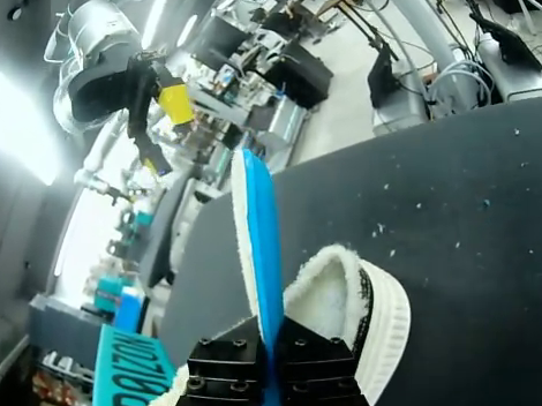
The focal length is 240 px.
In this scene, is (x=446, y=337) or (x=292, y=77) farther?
(x=292, y=77)

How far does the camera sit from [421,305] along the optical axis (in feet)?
0.395

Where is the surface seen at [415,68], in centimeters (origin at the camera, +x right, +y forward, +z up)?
(45.7, 60.0, 45.4)

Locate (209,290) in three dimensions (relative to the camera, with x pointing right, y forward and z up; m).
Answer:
(-0.104, 0.381, -0.144)

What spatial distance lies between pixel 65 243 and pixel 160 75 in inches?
228.83

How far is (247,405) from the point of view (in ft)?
0.175

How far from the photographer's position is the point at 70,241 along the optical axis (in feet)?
12.989

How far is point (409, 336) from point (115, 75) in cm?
35.6

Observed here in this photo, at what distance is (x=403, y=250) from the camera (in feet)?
0.495

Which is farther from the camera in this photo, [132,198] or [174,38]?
[174,38]

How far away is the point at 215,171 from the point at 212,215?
266.3 centimetres

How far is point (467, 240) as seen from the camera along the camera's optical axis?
11.3 cm

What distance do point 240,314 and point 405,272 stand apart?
0.681 ft

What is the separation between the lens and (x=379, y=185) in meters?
0.196

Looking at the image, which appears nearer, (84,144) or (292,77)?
(292,77)

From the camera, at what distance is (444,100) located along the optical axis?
684mm

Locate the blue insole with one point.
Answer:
(263, 238)

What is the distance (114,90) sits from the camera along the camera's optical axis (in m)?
0.220

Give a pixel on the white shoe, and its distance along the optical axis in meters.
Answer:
[361,306], 0.113 meters
